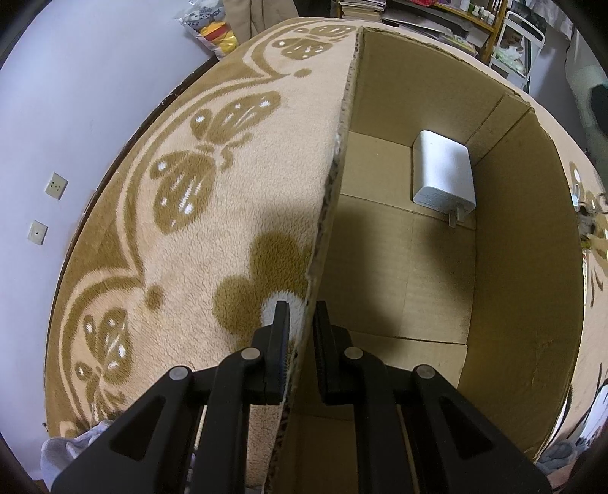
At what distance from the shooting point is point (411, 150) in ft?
0.605

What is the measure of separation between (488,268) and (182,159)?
0.310 metres

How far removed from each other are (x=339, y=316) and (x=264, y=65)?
0.336 m

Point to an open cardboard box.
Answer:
(528, 266)

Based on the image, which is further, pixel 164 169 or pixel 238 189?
pixel 164 169

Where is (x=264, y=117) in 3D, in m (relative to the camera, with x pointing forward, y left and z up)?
(0.219, 0.039, 0.138)

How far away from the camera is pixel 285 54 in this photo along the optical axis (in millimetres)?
263

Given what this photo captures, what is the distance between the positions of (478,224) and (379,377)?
176mm

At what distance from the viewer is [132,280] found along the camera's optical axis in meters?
0.190

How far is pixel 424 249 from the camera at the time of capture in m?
0.163

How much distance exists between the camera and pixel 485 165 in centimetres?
15.4

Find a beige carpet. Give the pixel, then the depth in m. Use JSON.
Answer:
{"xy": [213, 212], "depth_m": 0.194}

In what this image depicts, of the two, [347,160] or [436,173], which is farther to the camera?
[347,160]

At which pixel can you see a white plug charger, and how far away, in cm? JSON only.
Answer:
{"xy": [444, 175], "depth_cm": 14.7}

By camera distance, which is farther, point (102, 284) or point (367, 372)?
point (102, 284)

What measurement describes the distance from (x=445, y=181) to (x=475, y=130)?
0.197 ft

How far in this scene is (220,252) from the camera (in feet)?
0.594

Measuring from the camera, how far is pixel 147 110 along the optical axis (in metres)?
0.735

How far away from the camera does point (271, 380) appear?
67mm

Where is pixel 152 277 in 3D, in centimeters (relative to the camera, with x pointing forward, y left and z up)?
(18.5, 13.9, -2.7)
